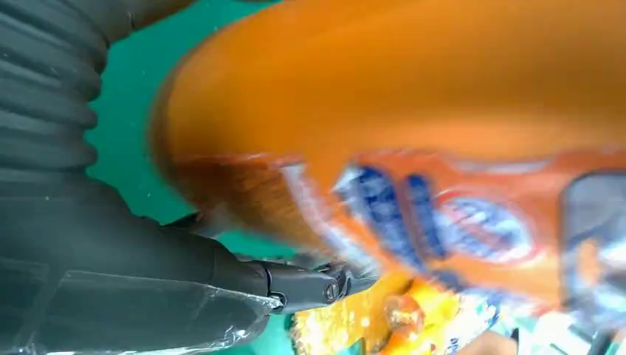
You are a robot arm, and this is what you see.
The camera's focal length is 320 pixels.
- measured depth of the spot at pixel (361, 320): 47.4 cm
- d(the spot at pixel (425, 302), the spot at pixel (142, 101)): 42.2 cm
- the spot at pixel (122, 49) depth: 20.6 cm
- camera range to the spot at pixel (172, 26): 21.5 cm
